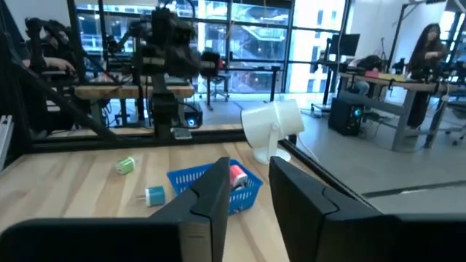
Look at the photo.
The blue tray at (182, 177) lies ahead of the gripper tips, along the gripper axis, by 0.305 meters.
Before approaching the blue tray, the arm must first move 0.108 meters left and 0.198 meters down.
